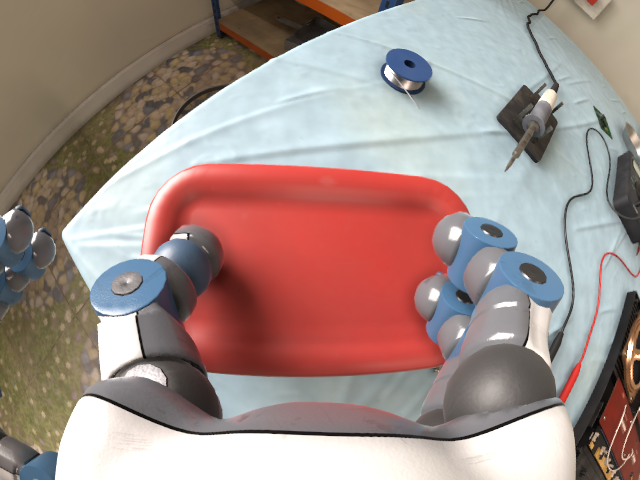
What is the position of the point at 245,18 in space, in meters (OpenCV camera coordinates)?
(-0.342, -1.016, 1.017)

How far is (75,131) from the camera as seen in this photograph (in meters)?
0.885

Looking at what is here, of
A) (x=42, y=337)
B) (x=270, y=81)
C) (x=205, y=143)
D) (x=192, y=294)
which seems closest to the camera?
(x=192, y=294)

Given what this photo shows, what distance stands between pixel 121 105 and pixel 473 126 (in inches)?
51.89

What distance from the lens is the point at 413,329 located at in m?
0.126

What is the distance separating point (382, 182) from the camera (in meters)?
0.138

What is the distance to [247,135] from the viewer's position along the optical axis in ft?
0.696

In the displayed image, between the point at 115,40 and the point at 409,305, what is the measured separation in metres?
1.338

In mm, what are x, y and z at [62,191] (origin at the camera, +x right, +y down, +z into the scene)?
(-1041, -196, 823)

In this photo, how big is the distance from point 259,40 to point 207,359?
1256 millimetres

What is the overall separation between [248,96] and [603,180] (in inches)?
19.28

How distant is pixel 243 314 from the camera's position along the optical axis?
119 mm

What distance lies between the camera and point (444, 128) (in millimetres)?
239

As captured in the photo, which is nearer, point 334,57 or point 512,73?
point 334,57

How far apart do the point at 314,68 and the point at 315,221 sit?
0.608ft

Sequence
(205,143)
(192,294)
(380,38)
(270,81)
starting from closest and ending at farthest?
(192,294) < (205,143) < (270,81) < (380,38)

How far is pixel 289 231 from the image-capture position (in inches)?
5.13

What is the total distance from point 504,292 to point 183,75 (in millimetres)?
1358

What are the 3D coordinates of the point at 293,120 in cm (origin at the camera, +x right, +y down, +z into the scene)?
(-2.2, -9.7, 22.1)

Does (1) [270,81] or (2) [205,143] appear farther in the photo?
(1) [270,81]

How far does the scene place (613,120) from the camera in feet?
1.120

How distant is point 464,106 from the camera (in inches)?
9.95

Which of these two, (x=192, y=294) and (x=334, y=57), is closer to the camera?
(x=192, y=294)
